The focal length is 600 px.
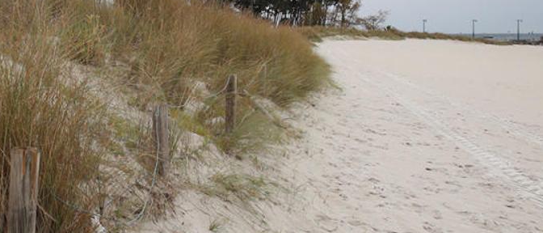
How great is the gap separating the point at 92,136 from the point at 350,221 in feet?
7.17

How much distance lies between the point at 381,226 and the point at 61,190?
99.9 inches

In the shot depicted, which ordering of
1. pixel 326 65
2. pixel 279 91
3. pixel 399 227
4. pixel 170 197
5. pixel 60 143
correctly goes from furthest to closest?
pixel 326 65 → pixel 279 91 → pixel 399 227 → pixel 170 197 → pixel 60 143

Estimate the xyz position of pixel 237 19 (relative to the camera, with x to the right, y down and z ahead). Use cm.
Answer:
(-51, -142, 878)

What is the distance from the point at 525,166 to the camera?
6370 millimetres

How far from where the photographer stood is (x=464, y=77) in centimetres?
1536

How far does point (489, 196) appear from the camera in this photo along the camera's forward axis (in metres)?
5.19

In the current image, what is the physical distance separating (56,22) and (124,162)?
96 cm

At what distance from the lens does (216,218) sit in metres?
3.50

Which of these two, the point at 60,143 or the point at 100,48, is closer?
the point at 60,143

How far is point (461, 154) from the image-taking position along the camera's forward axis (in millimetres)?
6681

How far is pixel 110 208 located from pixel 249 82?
3895 millimetres

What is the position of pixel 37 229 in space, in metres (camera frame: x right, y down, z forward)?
(-0.92, 0.44, 2.28)

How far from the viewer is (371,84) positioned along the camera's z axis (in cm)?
1274

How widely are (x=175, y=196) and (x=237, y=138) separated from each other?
5.20 feet

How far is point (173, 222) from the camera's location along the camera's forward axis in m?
3.19

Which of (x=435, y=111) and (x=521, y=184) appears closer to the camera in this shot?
(x=521, y=184)

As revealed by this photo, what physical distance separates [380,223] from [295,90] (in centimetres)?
391

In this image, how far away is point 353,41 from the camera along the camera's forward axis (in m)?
32.5

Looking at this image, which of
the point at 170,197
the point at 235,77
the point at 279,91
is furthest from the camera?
the point at 279,91

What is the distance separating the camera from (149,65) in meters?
5.27

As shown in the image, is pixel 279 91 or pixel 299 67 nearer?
pixel 279 91

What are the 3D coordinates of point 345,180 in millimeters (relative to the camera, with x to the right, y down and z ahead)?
(633, 552, 5253)
